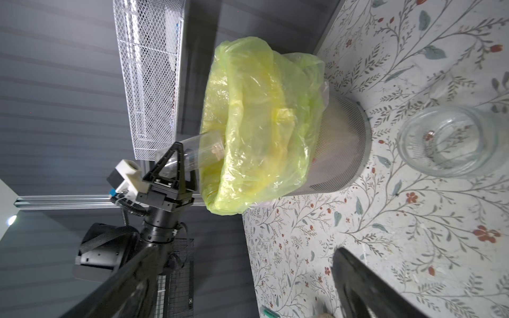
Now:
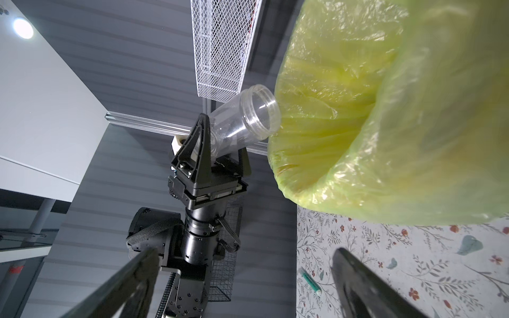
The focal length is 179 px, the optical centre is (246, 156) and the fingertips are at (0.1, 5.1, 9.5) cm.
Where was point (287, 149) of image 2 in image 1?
[213, 183]
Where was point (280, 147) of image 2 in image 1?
[208, 183]
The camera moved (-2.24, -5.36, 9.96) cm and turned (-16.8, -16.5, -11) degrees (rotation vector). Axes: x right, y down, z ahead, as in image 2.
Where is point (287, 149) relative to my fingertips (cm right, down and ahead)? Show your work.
In image 1: (213, 183)
Lens distortion: small
Without the rotation = (213, 183) rotated by (16.8, 16.5, 11) degrees = (266, 128)
Parallax in x = 266 − 287 = -21 px
Pixels from centre = 266 − 246 = 20 px
Depth = (focal length × move right − pixels from centre × move ahead) / parallax = (179 × (-2.24) − 20 × 9.96) / (-21) = (-400.96 − 199.2) / (-21) = -600.16 / (-21) = 28.6 cm
Right of the camera = (x − centre x) × depth / focal length = (287 − 246) × 28.6 / 179 = 6.6 cm
Down from the camera = (y − centre y) × depth / focal length = (149 − 156) × 28.6 / 179 = -1.1 cm
Offset = (right, down, depth) − fingertips = (6.6, -1.1, 28.6) − (0.1, 5.1, 9.5) = (6.5, -6.2, 19.1) cm
If I closed now, would that point be between the fingertips? no
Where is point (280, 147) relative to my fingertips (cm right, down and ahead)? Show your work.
In image 1: (208, 183)
Lens distortion: small, but non-square pixels can throw off triangulation
Depth by eye ≈ 29.6 cm
Right of the camera = (x − centre x) × depth / focal length = (280 − 246) × 29.6 / 179 = 5.6 cm
Down from the camera = (y − centre y) × depth / focal length = (147 − 156) × 29.6 / 179 = -1.5 cm
Offset = (right, down, depth) − fingertips = (5.6, -1.5, 29.6) − (0.1, 5.1, 9.5) = (5.5, -6.6, 20.1) cm
If I closed now, would that point be between the fingertips? no
